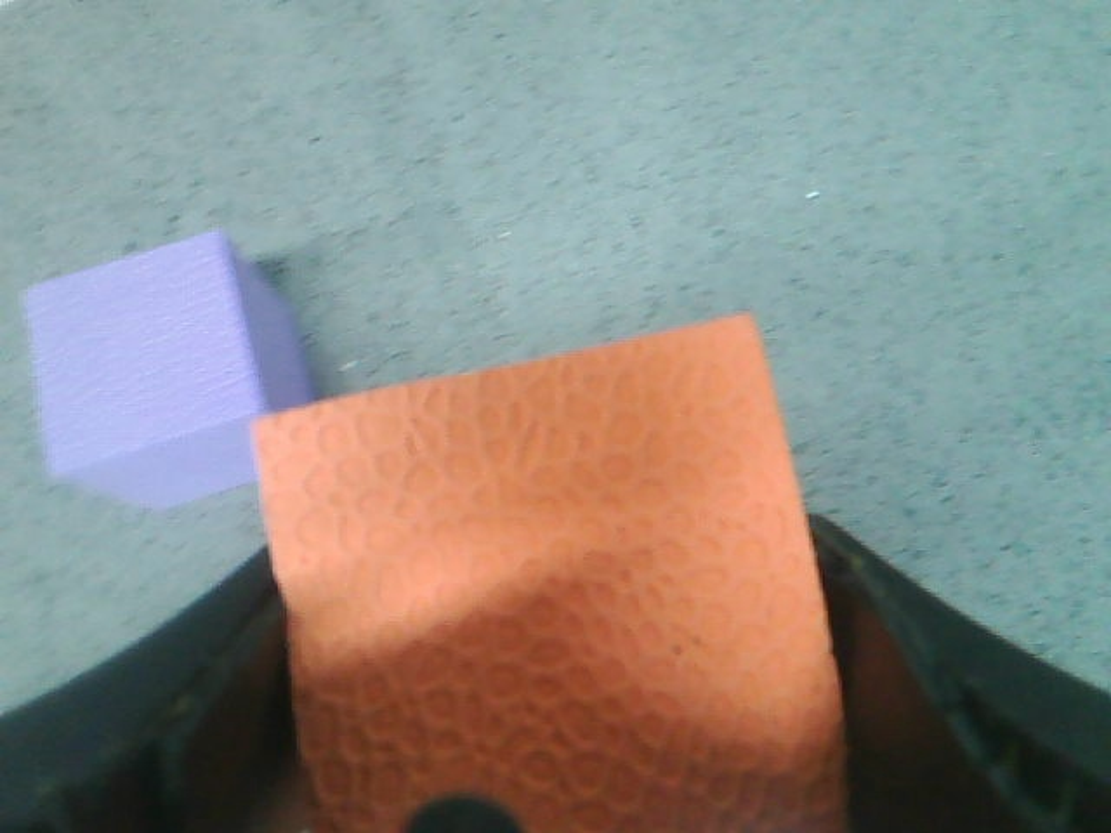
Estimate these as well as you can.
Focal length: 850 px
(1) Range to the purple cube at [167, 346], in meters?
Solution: 0.24 meters.
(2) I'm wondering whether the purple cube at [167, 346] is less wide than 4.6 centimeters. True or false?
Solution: False.
